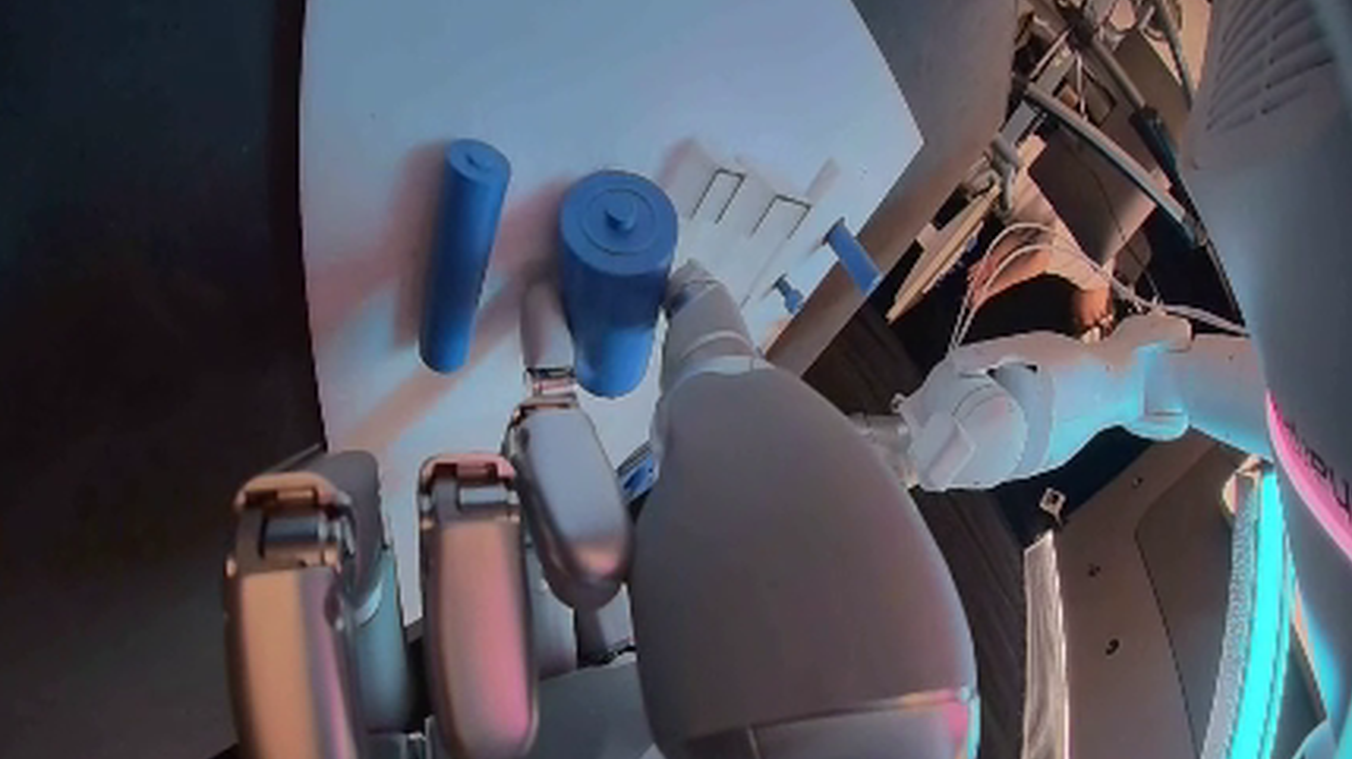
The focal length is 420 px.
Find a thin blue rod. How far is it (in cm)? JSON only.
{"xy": [464, 247], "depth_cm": 8.5}
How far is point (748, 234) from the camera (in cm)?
16.1
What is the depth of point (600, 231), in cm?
10.6
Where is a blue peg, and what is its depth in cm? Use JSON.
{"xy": [612, 275], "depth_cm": 10.5}
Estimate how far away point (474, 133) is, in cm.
8.4
